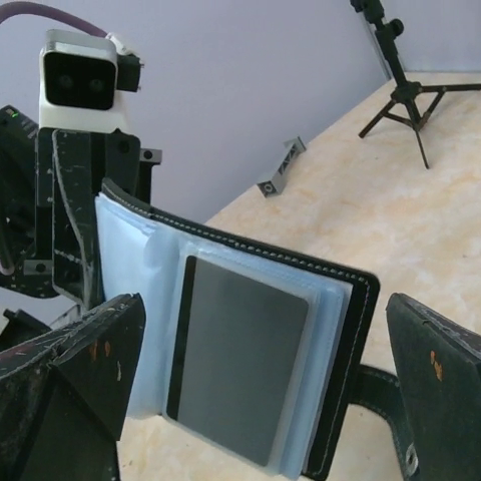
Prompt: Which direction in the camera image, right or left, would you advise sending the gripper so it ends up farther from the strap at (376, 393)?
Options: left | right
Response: left

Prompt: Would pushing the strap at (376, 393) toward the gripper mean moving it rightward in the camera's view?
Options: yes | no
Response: no

